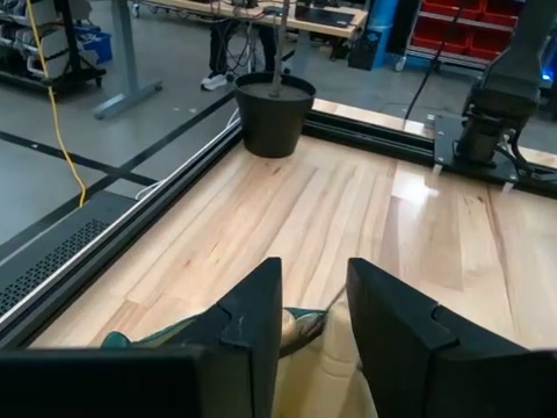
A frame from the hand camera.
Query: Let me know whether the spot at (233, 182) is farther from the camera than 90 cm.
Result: No.
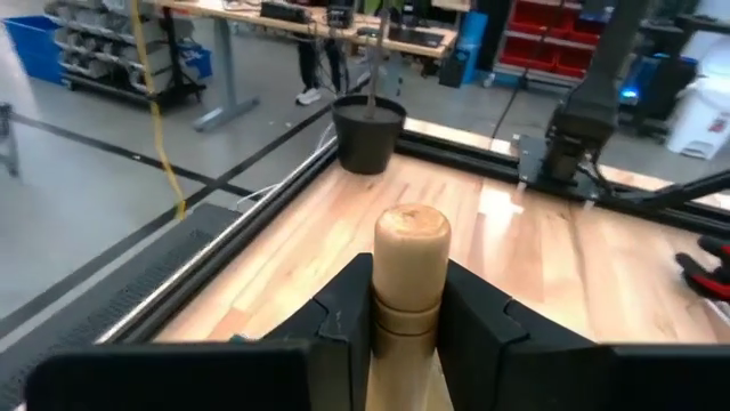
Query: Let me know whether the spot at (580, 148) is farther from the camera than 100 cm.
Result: No.
